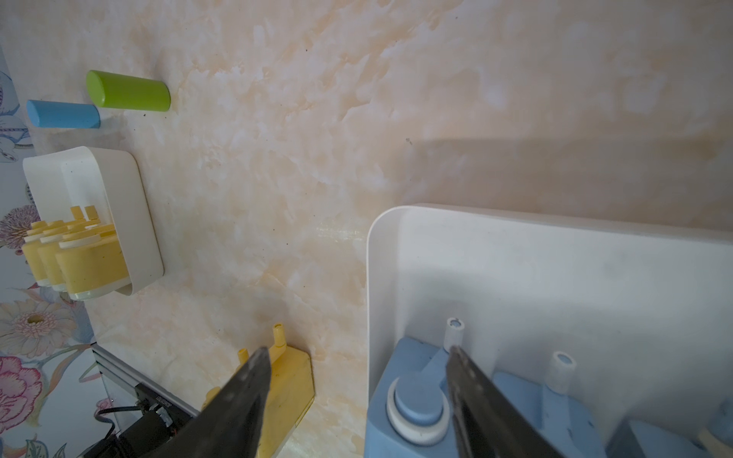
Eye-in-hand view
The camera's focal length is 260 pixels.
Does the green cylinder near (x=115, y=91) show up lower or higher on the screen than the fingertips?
higher
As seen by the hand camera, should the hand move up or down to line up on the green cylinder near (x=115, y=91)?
up
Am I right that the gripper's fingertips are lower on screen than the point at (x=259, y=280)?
yes
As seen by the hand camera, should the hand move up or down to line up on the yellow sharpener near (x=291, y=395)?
down
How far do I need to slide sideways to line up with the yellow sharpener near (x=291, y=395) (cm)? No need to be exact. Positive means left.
+7
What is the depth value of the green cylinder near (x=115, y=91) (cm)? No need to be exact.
24
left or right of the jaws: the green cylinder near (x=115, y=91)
left
